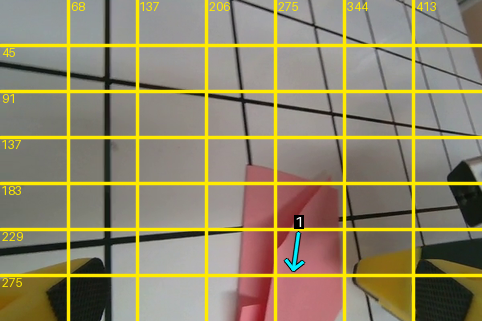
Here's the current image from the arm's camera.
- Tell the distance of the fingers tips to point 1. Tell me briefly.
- roughly 152 millimetres
